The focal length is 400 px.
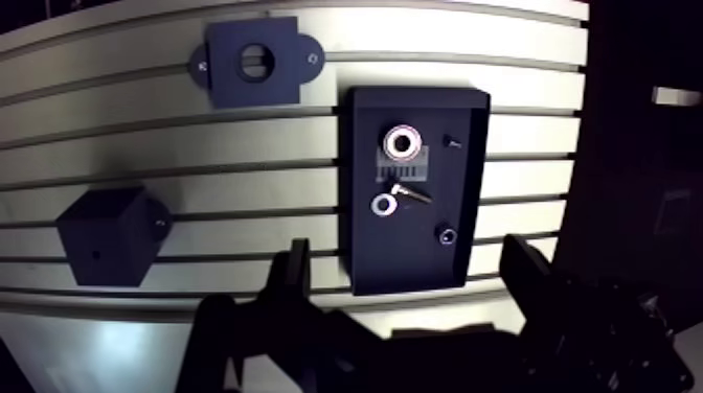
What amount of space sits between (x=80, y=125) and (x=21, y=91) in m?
0.088

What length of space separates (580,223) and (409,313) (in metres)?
1.520

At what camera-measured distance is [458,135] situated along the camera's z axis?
37.2 centimetres

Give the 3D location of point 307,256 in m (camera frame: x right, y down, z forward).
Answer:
(-0.011, 0.021, 0.151)

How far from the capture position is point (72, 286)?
41.7cm

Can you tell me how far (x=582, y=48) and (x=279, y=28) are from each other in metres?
0.311

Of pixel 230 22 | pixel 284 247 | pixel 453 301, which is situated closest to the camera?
pixel 230 22

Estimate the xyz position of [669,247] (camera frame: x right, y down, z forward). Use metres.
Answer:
(1.950, 0.273, 1.743)

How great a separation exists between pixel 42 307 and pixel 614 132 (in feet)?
6.385

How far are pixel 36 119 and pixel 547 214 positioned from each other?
583 millimetres

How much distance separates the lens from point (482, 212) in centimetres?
41.7

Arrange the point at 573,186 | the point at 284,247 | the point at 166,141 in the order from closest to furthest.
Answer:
the point at 166,141 → the point at 284,247 → the point at 573,186

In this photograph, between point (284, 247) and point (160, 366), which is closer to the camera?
point (284, 247)

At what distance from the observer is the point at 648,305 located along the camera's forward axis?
69.29 inches

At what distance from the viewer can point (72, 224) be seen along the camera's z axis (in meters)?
0.308

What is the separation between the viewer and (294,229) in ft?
1.334

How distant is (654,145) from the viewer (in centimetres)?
147.6

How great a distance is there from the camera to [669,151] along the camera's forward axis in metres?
1.499

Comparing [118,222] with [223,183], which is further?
[223,183]

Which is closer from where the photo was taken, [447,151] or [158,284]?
[447,151]

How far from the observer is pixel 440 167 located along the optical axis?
384mm

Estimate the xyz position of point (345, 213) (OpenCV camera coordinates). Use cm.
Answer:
(0.9, 1.3, 40.1)

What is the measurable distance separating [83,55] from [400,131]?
31.4cm
